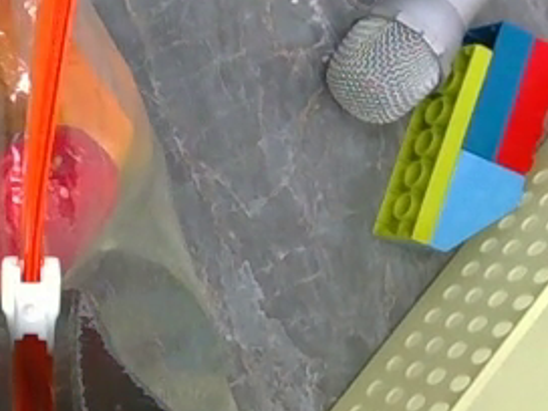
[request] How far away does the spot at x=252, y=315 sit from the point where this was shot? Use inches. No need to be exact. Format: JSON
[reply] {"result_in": 17}
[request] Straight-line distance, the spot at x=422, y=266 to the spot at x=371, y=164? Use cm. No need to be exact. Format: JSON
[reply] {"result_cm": 6}
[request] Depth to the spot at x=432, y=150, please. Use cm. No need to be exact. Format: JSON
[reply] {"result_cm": 44}
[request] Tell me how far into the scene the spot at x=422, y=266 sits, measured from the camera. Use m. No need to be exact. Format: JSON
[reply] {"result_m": 0.46}
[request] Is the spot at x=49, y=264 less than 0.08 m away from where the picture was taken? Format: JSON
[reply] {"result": false}
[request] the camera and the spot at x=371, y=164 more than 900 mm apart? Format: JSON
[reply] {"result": false}
